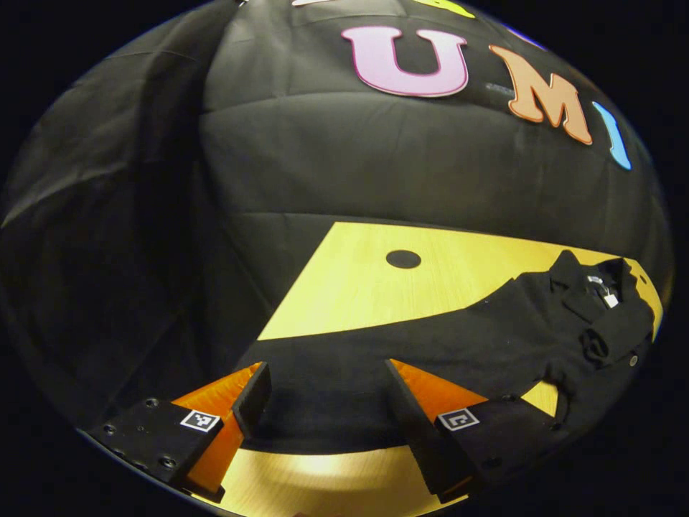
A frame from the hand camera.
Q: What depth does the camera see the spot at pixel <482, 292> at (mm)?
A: Maybe 272 mm.
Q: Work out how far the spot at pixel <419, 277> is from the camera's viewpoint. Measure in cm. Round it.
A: Its depth is about 31 cm.
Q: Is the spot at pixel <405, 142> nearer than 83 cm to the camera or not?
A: Yep.
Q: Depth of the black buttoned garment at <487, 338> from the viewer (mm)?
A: I'd estimate 188 mm.
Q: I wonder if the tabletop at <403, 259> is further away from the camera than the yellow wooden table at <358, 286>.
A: Yep.
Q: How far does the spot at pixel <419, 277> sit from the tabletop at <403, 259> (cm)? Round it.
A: 5 cm
